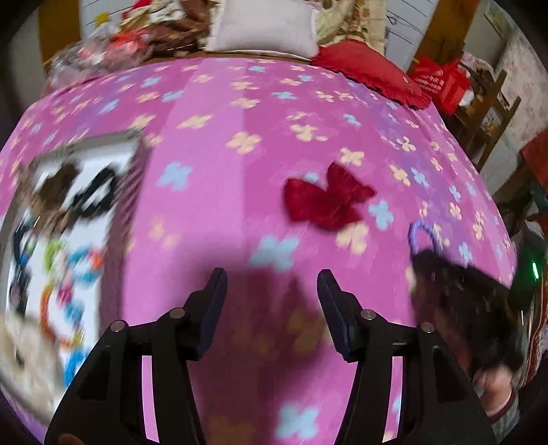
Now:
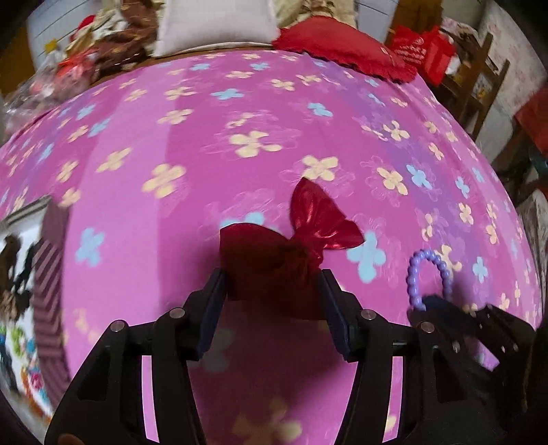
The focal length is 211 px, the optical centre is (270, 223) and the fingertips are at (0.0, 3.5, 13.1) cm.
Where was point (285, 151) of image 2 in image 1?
[329, 142]
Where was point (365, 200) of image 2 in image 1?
[380, 182]
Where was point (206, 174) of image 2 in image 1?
[276, 145]
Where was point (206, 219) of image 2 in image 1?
[278, 171]
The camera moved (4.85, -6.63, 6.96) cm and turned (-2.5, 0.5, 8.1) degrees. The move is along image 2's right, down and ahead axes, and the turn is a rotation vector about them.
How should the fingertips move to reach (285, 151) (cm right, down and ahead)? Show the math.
In image 1: (329, 142)
Lens distortion: too large to triangulate
Estimated depth ≈ 20.3 cm
Right of the camera ≈ 1.5 cm
Down from the camera ≈ -7.2 cm
From the fingertips = (right, down, depth) - fingertips = (1.5, -7.2, 20.3) - (0.0, 3.5, 13.1) = (1.5, -10.7, 7.2) cm
Would the fingertips close on that exact spot? no
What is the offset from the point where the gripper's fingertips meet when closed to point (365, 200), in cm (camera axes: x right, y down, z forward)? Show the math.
In image 1: (380, 182)
Lens distortion: too large to triangulate
Estimated depth ≈ 18.5 cm
Right of the camera ≈ 9.0 cm
Down from the camera ≈ -2.2 cm
From the fingertips = (right, down, depth) - fingertips = (9.0, -2.2, 18.5) - (0.0, 3.5, 13.1) = (9.0, -5.7, 5.4) cm
Would the fingertips close on that exact spot? no
